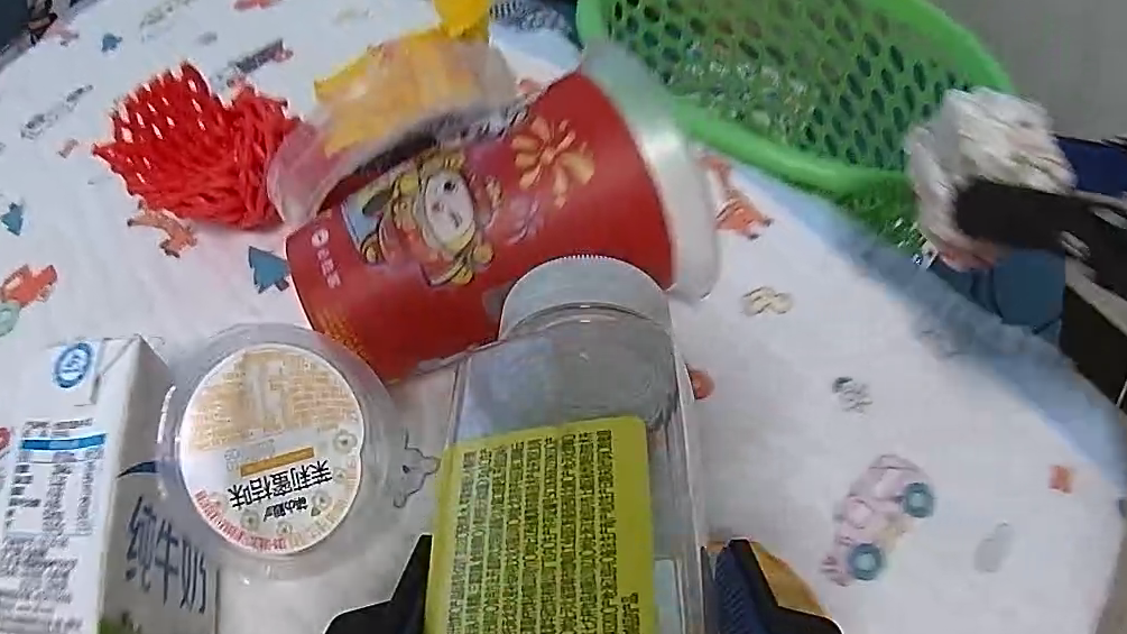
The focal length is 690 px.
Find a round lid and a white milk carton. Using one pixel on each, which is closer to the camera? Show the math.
Round lid: at (571, 279), depth ≈ 15.1 cm
White milk carton: at (104, 598), depth ≈ 12.6 cm
Compare the depths: 12.6 < 15.1
Closer: white milk carton
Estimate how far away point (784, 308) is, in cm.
25.1
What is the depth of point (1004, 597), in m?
0.198
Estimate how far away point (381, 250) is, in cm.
18.3
